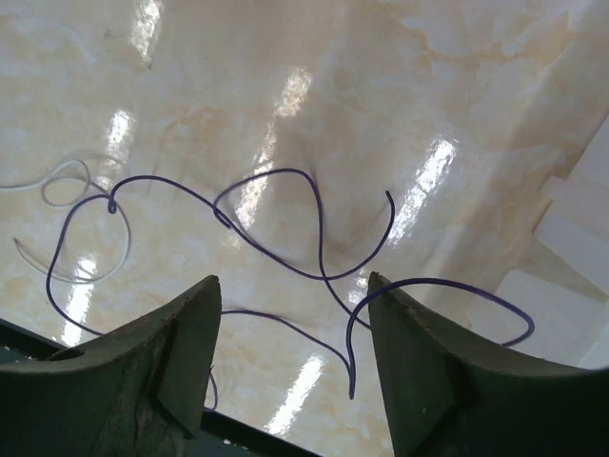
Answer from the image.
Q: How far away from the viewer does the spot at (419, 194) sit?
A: about 190 millimetres
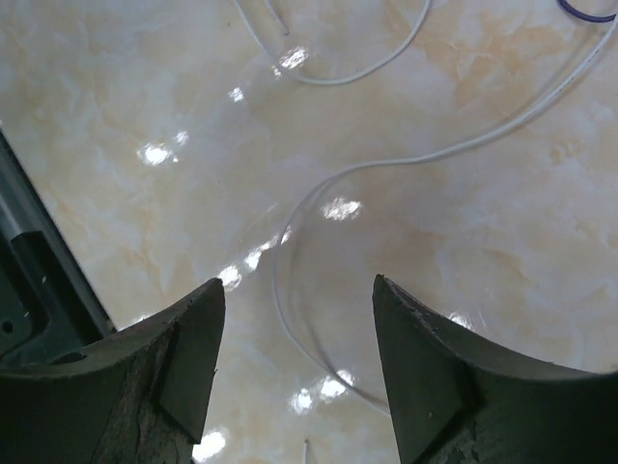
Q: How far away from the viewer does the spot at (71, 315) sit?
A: about 194 millimetres
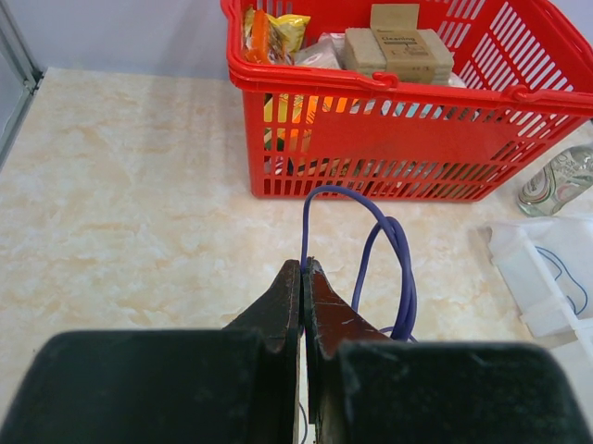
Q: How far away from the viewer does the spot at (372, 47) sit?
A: about 534 millimetres
